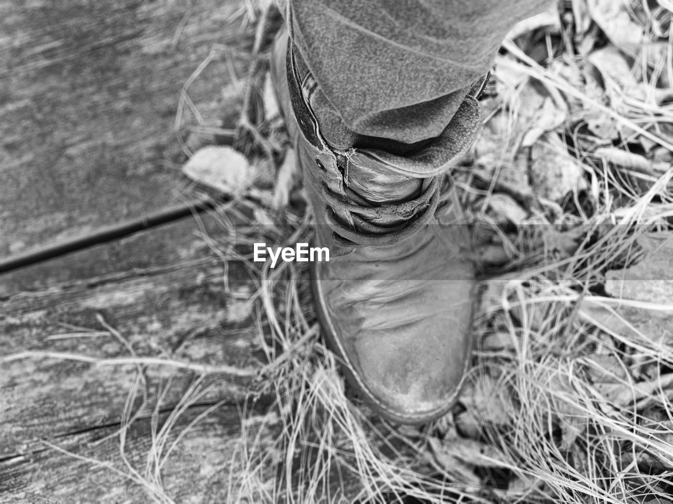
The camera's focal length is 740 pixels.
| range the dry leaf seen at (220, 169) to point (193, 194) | 1.1 inches |
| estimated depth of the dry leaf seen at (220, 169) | 21.9 inches |
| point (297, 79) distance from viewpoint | 16.0 inches |
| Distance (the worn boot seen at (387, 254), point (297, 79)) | 5.2 inches |
